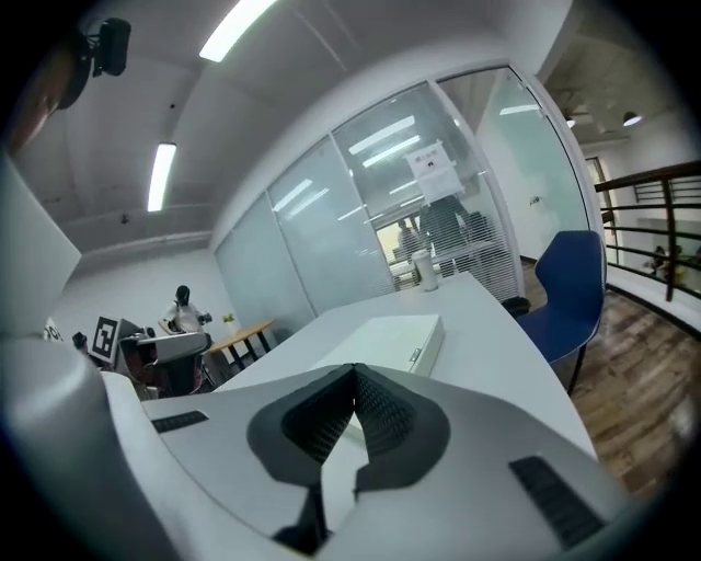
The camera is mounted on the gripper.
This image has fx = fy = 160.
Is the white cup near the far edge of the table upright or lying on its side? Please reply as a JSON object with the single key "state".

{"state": "upright"}

i need the depth for the spot at (265, 353)
Round it.

~2.7 m

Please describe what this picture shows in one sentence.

A fisheye view past a gripper shows a white table holding a flat white box and a white cup, with glass partitions behind it, a blue chair and a railing to the right, and a robot-like figure in the background to the left.

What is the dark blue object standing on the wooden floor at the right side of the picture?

A chair

Looking at this photo, what's the depth of the point at (397, 342)? Round it.

~0.3 m

How much distance separates the camera from the spot at (435, 355)? Round it.

~0.3 m

